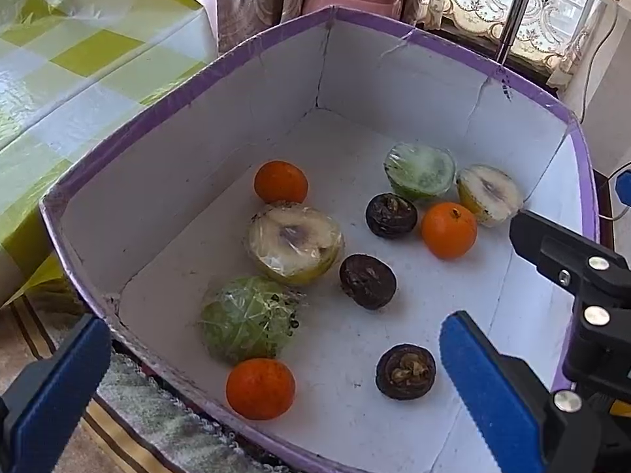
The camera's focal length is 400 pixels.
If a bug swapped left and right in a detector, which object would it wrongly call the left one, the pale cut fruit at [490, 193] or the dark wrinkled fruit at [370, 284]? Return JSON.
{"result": "the pale cut fruit"}

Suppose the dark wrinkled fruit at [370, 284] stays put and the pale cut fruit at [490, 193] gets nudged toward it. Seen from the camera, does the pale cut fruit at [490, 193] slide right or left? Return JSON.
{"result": "left"}

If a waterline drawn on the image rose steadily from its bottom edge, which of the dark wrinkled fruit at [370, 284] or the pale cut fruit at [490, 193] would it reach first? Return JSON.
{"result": "the dark wrinkled fruit"}

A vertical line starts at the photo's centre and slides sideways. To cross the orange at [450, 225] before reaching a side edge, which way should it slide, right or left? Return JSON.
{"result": "right"}

